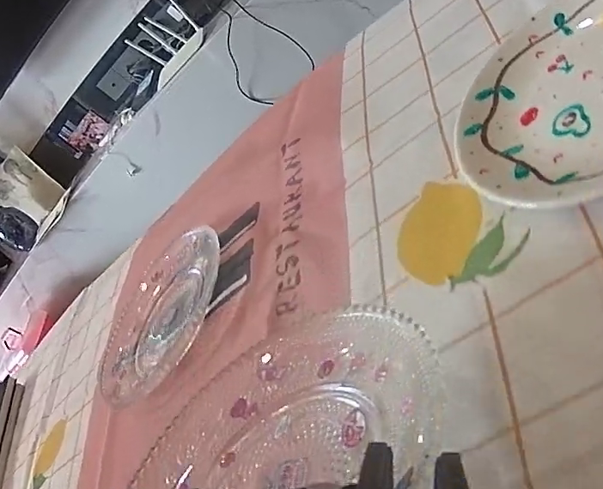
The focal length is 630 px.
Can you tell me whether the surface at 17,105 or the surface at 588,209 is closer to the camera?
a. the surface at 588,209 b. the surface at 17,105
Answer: a. the surface at 588,209
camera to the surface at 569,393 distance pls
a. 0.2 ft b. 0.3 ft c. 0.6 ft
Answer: c. 0.6 ft
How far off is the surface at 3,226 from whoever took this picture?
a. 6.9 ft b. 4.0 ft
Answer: a. 6.9 ft
